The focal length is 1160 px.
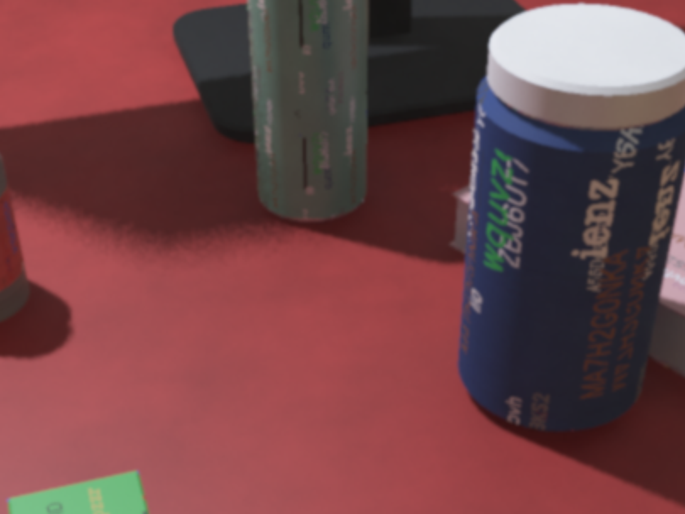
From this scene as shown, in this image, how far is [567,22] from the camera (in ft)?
1.29

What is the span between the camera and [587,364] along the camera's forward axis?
1.353 ft

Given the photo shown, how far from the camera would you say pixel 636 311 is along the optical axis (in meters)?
0.41

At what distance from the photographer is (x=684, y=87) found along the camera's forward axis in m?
0.37

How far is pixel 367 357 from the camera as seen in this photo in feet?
1.56

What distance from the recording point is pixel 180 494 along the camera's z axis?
16.22 inches

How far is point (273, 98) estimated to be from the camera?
0.52 metres

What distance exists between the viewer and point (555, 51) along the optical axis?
1.234 ft

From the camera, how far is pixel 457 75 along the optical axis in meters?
0.67
